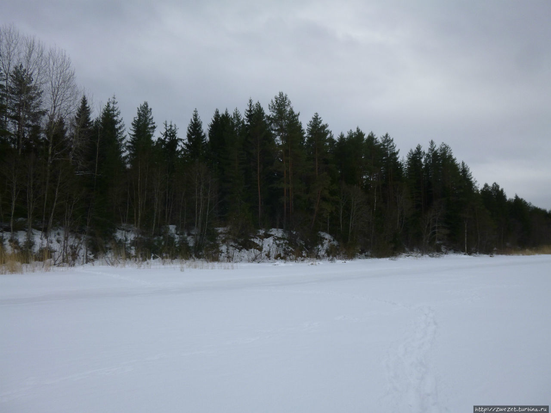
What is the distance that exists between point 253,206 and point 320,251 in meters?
9.34

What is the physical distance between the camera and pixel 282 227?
37.6 m

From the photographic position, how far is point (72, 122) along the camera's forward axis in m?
27.1

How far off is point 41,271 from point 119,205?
17395 millimetres

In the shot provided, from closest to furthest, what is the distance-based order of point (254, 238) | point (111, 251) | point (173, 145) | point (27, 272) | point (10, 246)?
point (27, 272), point (10, 246), point (111, 251), point (254, 238), point (173, 145)

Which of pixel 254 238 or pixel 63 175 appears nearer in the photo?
pixel 63 175

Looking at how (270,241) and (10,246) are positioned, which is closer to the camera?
(10,246)

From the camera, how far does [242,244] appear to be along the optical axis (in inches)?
1268

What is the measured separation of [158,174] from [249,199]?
10.4 metres

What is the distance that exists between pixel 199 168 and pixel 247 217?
6723 millimetres

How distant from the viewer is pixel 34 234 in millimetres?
25484

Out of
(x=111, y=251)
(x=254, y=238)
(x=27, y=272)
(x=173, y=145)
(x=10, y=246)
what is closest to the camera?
(x=27, y=272)

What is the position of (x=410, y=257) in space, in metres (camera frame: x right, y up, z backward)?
(15.35, -5.85, -38.38)

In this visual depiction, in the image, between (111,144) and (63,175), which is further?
(111,144)

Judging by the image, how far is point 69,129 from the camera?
27.5m

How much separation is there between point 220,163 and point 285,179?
32.9ft

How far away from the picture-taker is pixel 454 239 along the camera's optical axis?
167ft

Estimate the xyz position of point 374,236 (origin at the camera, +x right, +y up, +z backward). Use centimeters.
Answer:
(1118, -339, -3819)

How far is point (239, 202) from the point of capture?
34062mm

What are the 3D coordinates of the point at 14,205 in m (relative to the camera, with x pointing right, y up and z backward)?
(-18.16, 0.04, -23.47)

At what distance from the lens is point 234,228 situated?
1195 inches

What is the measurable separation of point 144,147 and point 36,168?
11.3 meters

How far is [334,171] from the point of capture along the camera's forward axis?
40.4 m
